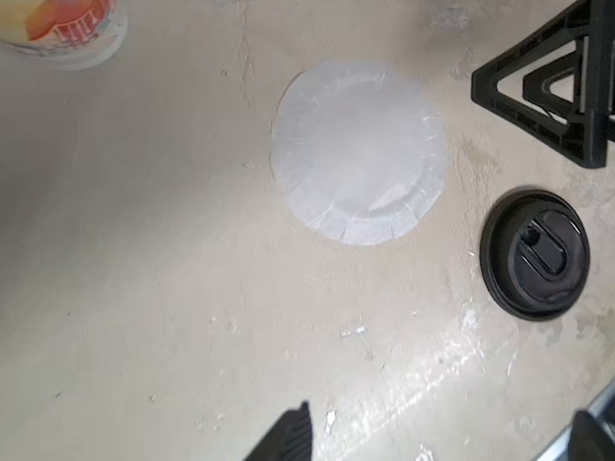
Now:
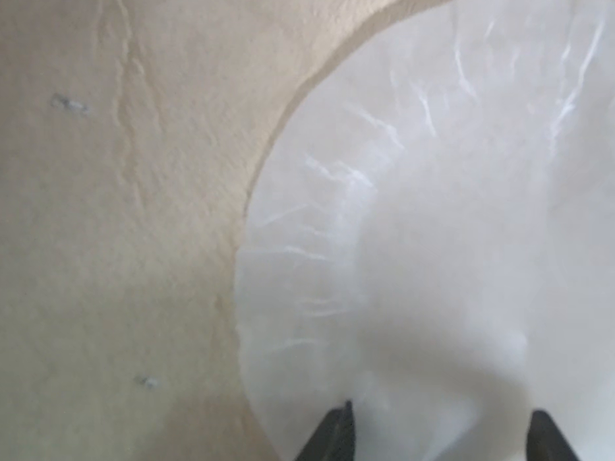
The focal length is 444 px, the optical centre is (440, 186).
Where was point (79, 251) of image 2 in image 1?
[229, 127]
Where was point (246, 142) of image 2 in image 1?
[284, 97]
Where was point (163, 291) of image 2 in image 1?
[256, 142]
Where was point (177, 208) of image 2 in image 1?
[261, 116]
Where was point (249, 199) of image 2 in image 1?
[285, 115]
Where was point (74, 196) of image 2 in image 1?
[228, 109]
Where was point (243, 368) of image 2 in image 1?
[282, 167]
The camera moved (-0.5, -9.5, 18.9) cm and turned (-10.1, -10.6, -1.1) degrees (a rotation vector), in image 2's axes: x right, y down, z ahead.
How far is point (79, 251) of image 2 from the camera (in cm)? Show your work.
In image 1: (229, 127)
Lens distortion: small
Corrected for the turn = (229, 127) rotated by (10.1, 10.6, 1.1) degrees = (318, 48)
Disparity in x = 318 - 79 = 239 px
Pixels from centre = 318 - 440 = -122 px
Depth = (focal length × move right - pixels from centre × move ahead) / disparity = (444 × (-0.5) - (-122) × 18.9) / 239 = (-222 - (-2305.8)) / 239 = 2083.8 / 239 = 8.7 cm
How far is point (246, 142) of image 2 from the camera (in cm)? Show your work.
In image 1: (284, 97)
Lens distortion: small, but non-square pixels can throw off triangulation
Depth by eye ≈ 9.1 cm
